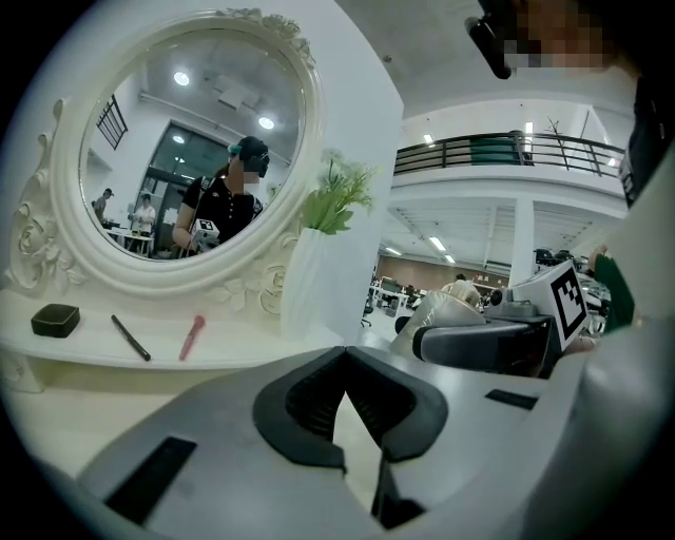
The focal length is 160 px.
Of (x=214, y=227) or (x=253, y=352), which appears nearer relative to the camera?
(x=253, y=352)

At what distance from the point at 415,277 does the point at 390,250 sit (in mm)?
1051

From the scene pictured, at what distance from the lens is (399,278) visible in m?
4.42

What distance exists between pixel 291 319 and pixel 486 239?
4.58m

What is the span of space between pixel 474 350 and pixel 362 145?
2.099 ft

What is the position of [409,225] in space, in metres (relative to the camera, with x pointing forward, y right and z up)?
(3.711, 1.737, 1.106)

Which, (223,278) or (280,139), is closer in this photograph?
(223,278)

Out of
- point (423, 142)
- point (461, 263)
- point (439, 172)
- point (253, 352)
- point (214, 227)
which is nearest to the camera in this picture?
point (253, 352)

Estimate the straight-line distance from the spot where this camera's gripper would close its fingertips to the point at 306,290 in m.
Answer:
0.17

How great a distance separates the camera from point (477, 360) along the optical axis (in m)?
0.08

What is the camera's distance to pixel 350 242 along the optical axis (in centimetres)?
54.1

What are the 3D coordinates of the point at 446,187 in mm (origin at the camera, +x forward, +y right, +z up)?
(2002, 1620, 1253)

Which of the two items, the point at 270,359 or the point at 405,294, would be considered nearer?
the point at 270,359

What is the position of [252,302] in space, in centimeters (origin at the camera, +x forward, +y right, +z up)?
(29.9, -17.8, -6.7)

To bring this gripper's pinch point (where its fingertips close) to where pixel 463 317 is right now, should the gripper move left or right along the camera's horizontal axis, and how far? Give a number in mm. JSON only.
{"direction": "right", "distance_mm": 93}

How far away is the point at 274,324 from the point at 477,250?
504.0cm

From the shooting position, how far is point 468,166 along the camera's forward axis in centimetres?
169.4

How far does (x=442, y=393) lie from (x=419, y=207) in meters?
3.38

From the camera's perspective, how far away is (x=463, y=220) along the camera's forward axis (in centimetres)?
273.1

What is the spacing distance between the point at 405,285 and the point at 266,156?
4604 mm

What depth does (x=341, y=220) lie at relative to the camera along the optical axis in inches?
11.34

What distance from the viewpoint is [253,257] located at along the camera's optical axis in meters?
0.28

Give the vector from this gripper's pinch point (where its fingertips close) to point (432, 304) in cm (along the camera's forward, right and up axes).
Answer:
(2.2, 7.7, 2.1)

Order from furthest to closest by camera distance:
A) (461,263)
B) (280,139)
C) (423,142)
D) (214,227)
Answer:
(461,263) → (423,142) → (280,139) → (214,227)

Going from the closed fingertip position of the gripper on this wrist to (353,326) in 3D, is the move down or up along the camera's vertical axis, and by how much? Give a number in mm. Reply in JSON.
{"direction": "down", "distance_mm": 184}

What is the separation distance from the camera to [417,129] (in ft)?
8.06

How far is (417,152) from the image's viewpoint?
8.358 feet
